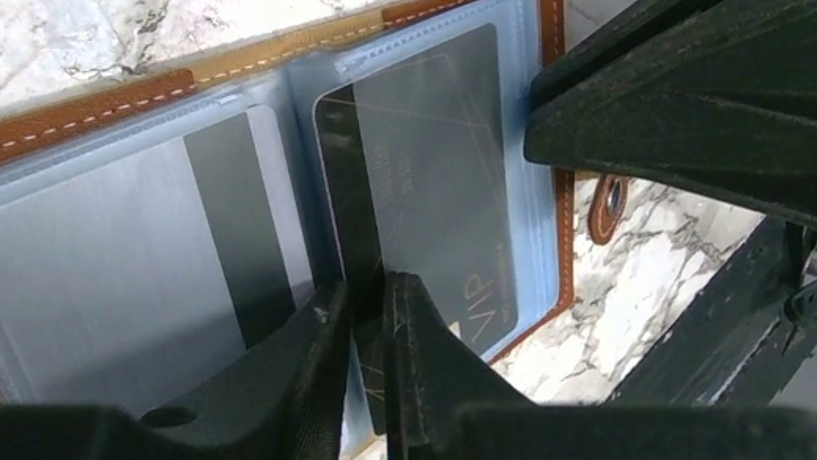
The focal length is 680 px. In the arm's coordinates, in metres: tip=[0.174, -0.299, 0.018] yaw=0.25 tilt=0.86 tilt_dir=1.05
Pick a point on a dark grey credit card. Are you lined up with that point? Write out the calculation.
Dark grey credit card: pixel (438, 180)
Going straight down, the gripper lands at: (343, 273)
Gap right in the image ≈ 0.020 m
Gap up in the image ≈ 0.021 m
Image right, in the arm's axes = (cos(yaw), sin(yaw)) = (cos(0.25), sin(0.25)) = (0.969, 0.247)
Image up, in the arm's axes = (-sin(yaw), cos(yaw)) = (-0.247, 0.969)
Move = gap right × image right + gap up × image up = 0.020 × (0.969, 0.247) + 0.021 × (-0.247, 0.969) = (0.014, 0.025) m
New position = tip + move = (0.174, -0.299) + (0.014, 0.025) = (0.188, -0.274) m
Length of the move = √(0.014² + 0.025²) = 0.029 m
Lined up (within 0.02 m)? 0.029 ≥ 0.02, so no
